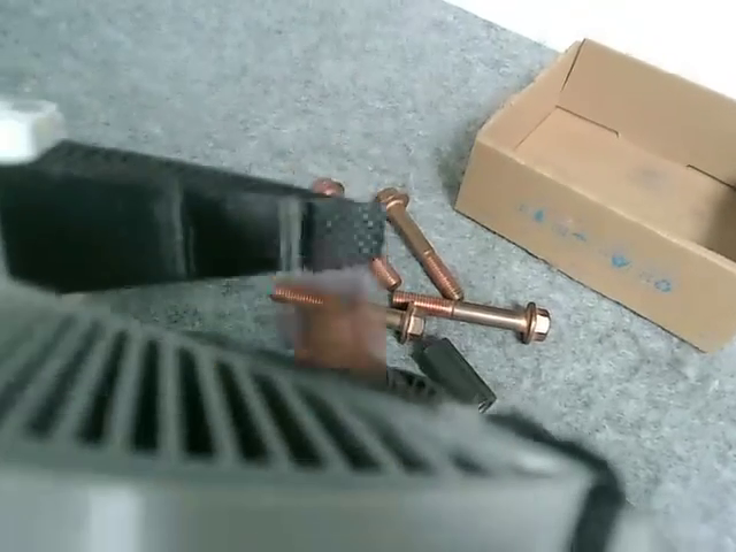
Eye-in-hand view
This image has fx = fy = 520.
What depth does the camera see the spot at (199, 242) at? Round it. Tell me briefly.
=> The depth is 10 centimetres.
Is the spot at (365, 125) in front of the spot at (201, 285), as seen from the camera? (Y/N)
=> N
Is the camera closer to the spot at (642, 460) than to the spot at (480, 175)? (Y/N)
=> Y
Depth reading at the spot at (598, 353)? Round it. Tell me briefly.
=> Somewhere near 25 centimetres.
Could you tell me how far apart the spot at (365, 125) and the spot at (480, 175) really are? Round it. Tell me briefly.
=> It's about 11 centimetres.
